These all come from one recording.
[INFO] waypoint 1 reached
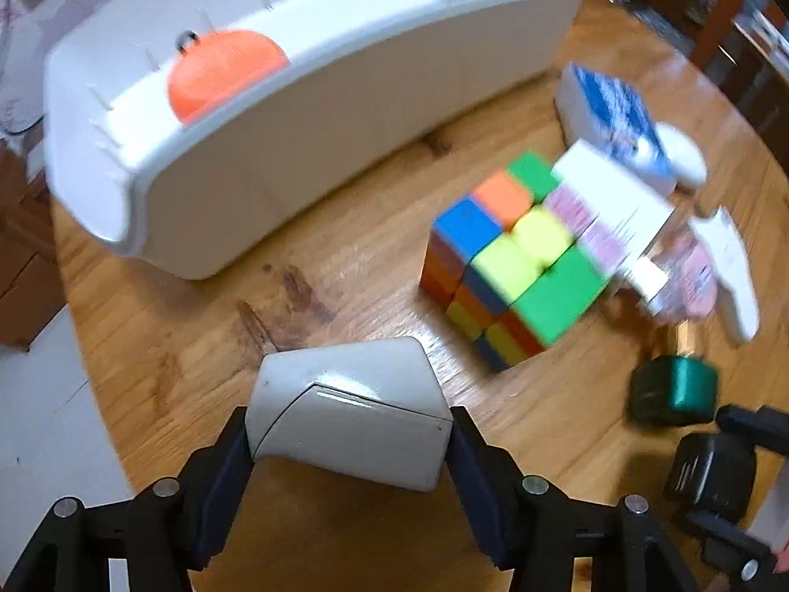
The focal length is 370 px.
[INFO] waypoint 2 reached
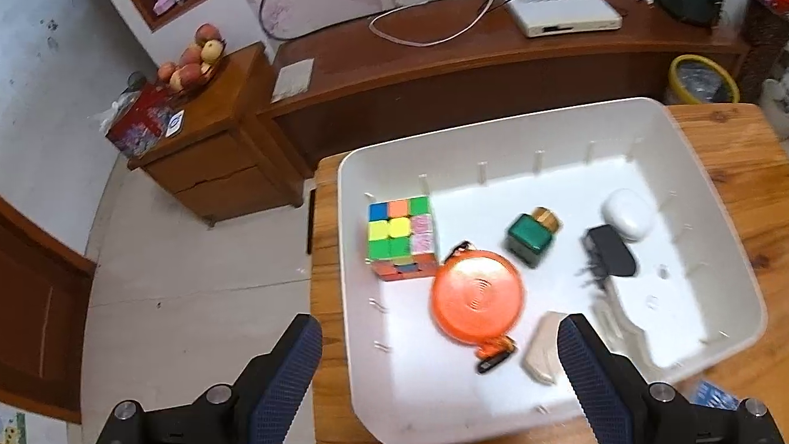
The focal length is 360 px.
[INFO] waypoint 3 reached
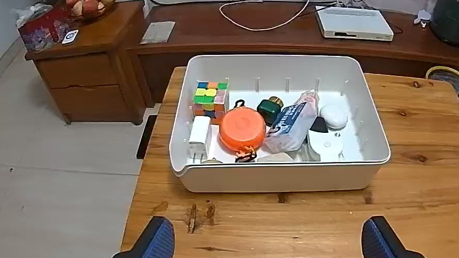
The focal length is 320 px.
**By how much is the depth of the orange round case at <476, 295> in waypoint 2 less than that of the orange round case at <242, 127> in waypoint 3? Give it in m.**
0.223 meters

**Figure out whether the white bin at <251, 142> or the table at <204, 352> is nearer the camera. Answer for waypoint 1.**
The white bin

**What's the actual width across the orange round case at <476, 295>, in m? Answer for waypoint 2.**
0.076 meters

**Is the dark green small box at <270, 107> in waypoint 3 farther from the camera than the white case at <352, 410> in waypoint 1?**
Yes

